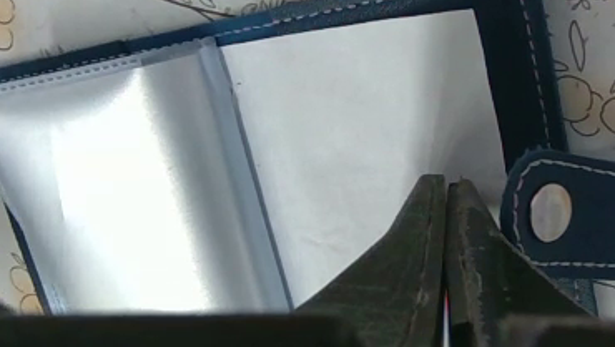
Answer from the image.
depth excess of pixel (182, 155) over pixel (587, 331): 14 centimeters.
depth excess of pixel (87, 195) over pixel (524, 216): 5 centimeters.
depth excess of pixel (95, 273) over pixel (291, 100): 3 centimeters.
